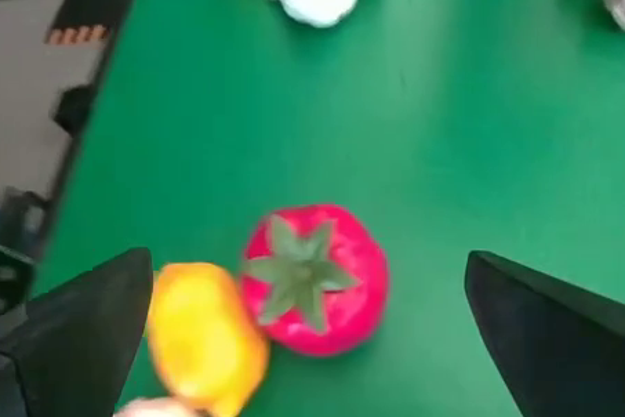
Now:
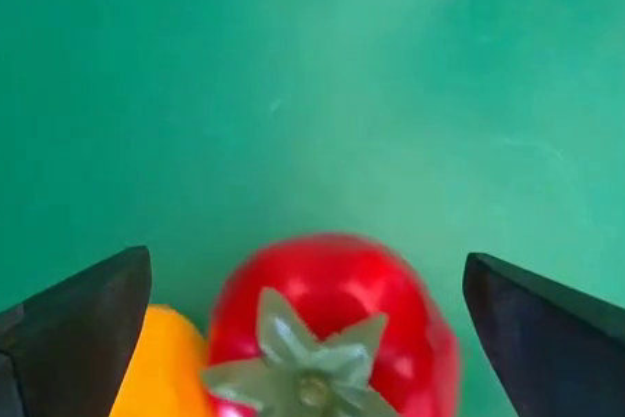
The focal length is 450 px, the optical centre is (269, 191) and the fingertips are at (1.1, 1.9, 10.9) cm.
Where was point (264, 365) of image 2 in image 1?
[269, 259]
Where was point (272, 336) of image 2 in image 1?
[274, 239]
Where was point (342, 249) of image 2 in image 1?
[316, 207]
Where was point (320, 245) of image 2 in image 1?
[304, 207]
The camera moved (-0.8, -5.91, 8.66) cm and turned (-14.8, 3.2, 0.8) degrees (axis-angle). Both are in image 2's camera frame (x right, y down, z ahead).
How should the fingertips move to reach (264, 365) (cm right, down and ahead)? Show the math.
Same point in image 1: (269, 259)
Lens distortion: small
Corrected for the turn = (269, 259) rotated by (14.8, -3.2, -0.8) degrees = (244, 142)
Shift in y = 142 - 365 = -223 px
Pixels from centre = 142 - 191 = -49 px
Depth = (focal length * move down - pixels from centre * move ahead) / shift = (450 * (-5.91) - (-49) * 8.66) / (-223) = (-2659.5 - (-424.34)) / (-223) = -2235.16 / (-223) = 10.0 cm
Right of the camera = (x - centre x) * depth / focal length = (264 - 269) * 10.0 / 450 = -0.1 cm
Down from the camera = (y - centre y) * depth / focal length = (365 - 191) * 10.0 / 450 = 3.9 cm
From the fingertips = (right, down, depth) - fingertips = (-0.1, 3.9, 10.0) - (1.1, 1.9, 10.9) = (-1.2, 2.0, -0.9) cm
Between the fingers? maybe
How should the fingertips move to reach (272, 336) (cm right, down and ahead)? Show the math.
Same point in image 1: (274, 239)
Lens distortion: small
Corrected for the turn = (274, 239) rotated by (14.8, -3.2, -0.8) degrees = (249, 122)
Shift in y = 122 - 336 = -214 px
Pixels from centre = 122 - 191 = -69 px
Depth = (focal length * move down - pixels from centre * move ahead) / shift = (450 * (-5.91) - (-69) * 8.66) / (-214) = (-2659.5 - (-597.54)) / (-214) = -2061.96 / (-214) = 9.6 cm
Right of the camera = (x - centre x) * depth / focal length = (272 - 269) * 9.6 / 450 = 0.1 cm
Down from the camera = (y - centre y) * depth / focal length = (336 - 191) * 9.6 / 450 = 3.1 cm
From the fingertips = (right, down, depth) - fingertips = (0.1, 3.1, 9.6) - (1.1, 1.9, 10.9) = (-1.0, 1.2, -1.3) cm
Between the fingers? yes
